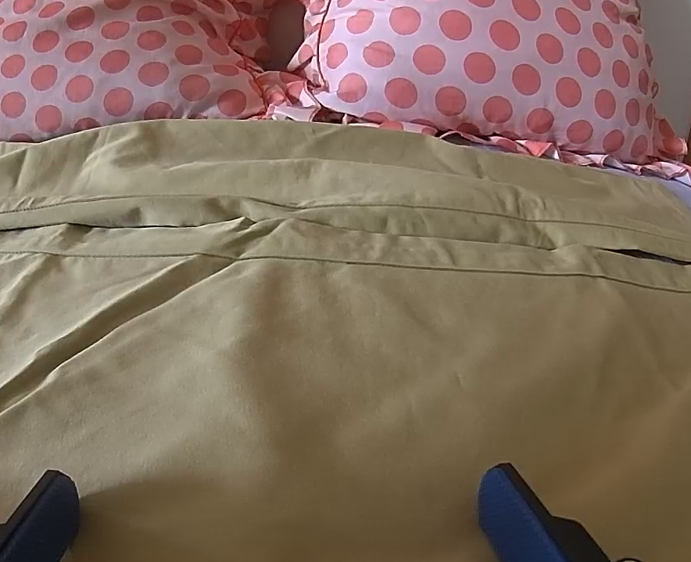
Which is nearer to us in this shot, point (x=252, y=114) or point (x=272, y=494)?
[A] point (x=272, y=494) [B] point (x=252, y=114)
[A]
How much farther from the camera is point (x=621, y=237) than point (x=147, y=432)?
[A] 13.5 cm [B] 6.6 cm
[A]
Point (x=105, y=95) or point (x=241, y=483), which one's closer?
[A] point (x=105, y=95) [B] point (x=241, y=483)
[B]
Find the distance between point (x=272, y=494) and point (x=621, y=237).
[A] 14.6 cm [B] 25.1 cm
[B]
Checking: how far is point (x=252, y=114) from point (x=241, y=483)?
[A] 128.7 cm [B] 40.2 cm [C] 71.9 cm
[B]
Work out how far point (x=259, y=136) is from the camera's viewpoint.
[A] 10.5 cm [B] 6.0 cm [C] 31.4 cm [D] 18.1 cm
[C]
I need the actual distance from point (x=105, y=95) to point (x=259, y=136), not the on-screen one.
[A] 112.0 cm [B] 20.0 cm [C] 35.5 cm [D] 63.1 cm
[B]
